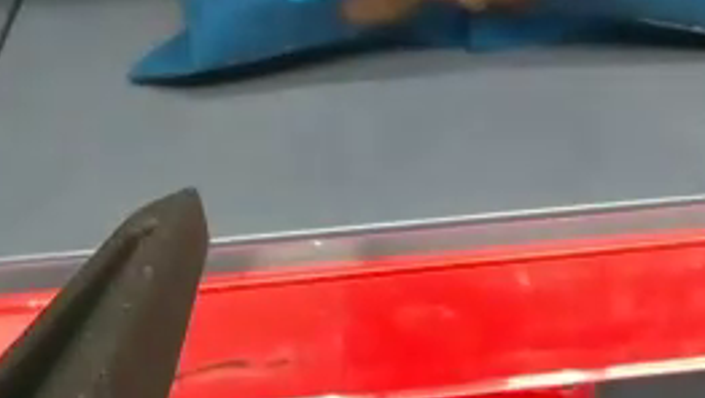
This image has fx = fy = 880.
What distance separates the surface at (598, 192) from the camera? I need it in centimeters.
22.9 cm, roughly.
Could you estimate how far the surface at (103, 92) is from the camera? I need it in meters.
Somewhere near 0.286 m.
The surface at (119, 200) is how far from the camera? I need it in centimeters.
About 25.0 cm.
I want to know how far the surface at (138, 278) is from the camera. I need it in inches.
About 4.1 in.
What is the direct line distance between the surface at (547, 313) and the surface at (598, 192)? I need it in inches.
It's about 1.4 in.
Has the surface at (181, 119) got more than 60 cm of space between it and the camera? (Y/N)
N
